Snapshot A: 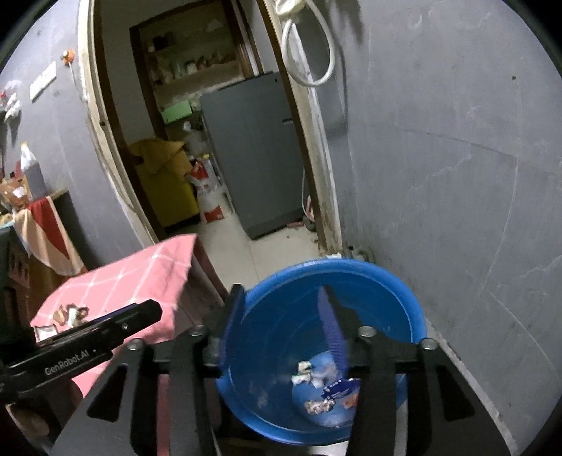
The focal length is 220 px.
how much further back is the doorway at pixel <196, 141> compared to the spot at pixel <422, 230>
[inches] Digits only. 36.9
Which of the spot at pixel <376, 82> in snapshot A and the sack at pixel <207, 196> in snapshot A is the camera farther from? sack at pixel <207, 196> in snapshot A
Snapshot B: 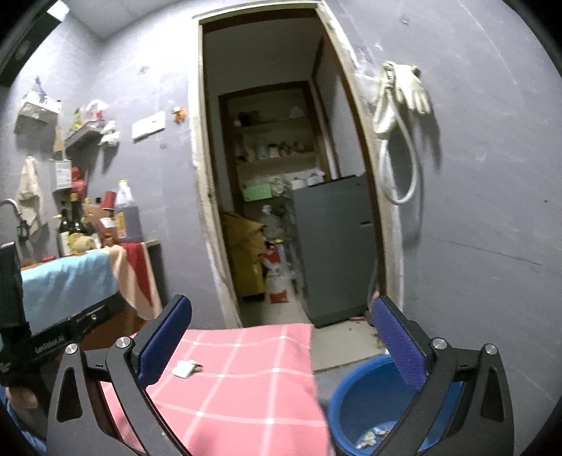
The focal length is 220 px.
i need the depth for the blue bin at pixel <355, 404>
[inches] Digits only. 13.3
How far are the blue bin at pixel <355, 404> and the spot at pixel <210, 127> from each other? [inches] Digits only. 43.6
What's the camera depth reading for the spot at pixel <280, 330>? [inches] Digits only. 17.1
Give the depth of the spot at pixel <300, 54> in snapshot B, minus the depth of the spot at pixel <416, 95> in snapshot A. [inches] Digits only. 41.7
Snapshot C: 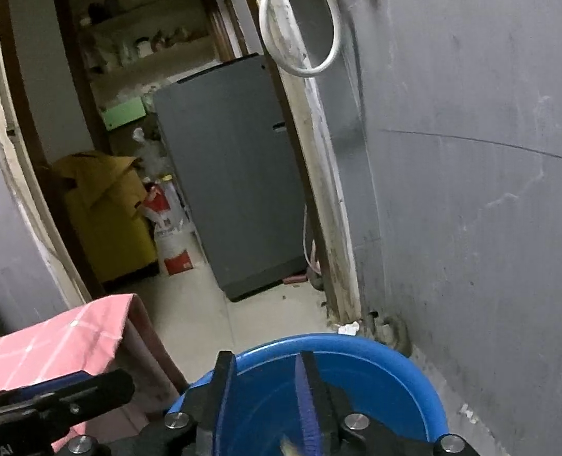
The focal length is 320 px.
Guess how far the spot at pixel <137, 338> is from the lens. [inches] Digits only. 15.3
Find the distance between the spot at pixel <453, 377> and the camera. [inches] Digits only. 24.1
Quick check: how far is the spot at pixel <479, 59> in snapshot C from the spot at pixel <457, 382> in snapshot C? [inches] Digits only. 25.9
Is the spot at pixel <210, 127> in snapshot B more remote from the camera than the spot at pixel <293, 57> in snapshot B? no
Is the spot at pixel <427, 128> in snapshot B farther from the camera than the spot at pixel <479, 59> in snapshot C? yes
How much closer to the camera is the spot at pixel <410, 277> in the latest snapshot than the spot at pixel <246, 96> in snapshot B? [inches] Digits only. 47.5
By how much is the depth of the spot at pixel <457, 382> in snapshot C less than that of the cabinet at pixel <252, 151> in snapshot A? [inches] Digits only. 16.1
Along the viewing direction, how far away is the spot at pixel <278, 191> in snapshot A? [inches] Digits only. 44.9
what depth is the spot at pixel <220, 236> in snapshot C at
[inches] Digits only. 43.9
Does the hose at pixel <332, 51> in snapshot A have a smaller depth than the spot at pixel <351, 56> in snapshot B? yes
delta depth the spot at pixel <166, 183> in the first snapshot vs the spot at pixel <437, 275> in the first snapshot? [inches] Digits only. 37.9
